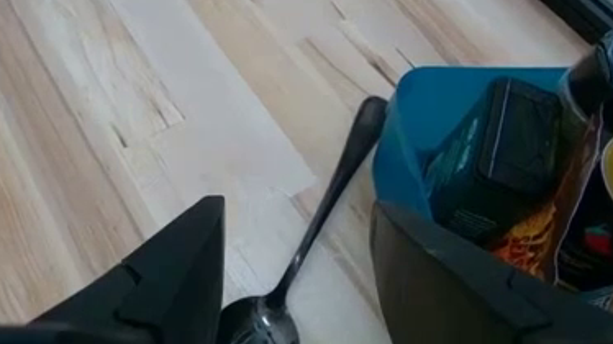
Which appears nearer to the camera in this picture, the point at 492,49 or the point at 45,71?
the point at 45,71

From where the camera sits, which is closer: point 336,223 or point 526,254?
point 526,254

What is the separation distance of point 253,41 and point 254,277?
0.150 metres

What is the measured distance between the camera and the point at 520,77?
0.890ft

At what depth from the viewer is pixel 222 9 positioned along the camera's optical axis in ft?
1.118

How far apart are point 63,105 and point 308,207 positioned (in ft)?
0.491

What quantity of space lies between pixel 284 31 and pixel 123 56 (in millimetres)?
103

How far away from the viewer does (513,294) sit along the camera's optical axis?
0.070 metres

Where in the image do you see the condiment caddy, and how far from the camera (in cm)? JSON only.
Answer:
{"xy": [546, 185], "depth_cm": 22.4}

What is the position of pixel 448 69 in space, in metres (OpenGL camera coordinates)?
(0.067, 0.050, -0.262)

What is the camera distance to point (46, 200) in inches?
10.39

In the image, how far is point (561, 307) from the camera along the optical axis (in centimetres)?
6.7

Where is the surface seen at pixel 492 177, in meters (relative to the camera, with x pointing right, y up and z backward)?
(0.073, -0.002, -0.221)

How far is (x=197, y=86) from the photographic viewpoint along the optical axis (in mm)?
311

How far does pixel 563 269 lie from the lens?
0.241 metres

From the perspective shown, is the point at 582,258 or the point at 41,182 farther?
the point at 41,182

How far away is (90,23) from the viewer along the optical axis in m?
0.316

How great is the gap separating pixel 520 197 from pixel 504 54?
174 millimetres
